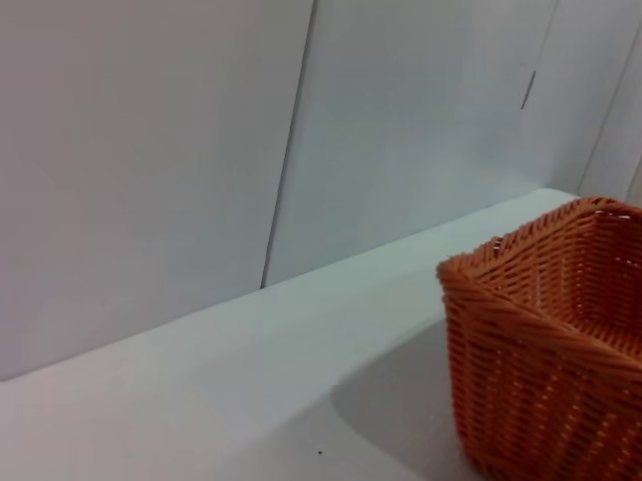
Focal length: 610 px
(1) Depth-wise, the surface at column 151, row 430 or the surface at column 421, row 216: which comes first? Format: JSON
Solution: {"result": "surface at column 151, row 430"}
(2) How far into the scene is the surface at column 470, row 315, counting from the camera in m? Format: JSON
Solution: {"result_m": 0.273}
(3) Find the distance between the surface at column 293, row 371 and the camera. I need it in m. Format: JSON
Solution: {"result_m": 0.382}
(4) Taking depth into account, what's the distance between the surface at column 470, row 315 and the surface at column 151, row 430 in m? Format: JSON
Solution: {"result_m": 0.169}
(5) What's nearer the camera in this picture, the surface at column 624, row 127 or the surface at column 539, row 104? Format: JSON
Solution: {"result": "surface at column 539, row 104"}
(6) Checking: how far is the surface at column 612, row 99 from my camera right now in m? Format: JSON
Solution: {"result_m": 1.044}
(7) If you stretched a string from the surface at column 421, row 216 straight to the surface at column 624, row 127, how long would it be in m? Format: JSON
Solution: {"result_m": 0.671}
